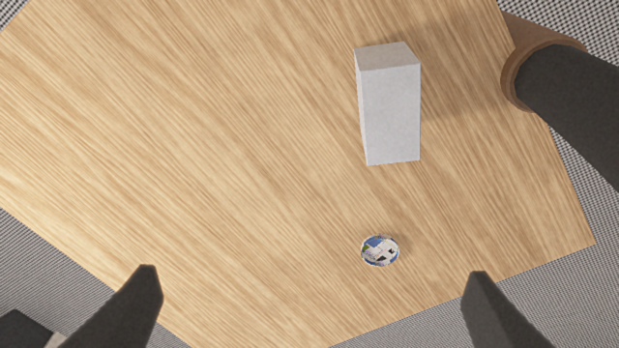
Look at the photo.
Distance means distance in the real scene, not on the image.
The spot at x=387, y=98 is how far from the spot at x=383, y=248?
about 299 millimeters
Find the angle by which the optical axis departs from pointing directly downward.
about 32°
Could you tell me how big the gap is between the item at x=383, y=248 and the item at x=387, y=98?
about 177 millimeters
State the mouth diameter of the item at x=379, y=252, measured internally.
about 57 millimeters
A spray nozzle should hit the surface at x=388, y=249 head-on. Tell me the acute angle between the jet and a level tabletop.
about 90°
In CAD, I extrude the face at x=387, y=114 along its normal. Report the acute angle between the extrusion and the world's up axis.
about 0°
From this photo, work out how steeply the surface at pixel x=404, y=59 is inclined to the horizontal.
about 90°
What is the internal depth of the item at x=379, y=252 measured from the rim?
about 10 millimeters
